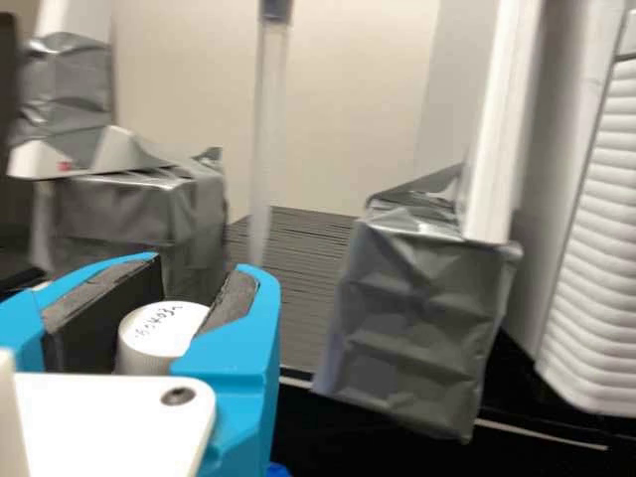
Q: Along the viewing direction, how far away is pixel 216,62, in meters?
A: 0.806 meters
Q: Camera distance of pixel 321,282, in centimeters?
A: 44.3 centimeters
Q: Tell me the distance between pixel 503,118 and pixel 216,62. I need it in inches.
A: 28.0 inches
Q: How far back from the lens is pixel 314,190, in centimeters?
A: 82.0 centimeters
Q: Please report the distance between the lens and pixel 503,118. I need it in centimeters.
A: 20.7 centimeters
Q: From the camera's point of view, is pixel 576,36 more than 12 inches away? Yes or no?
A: No
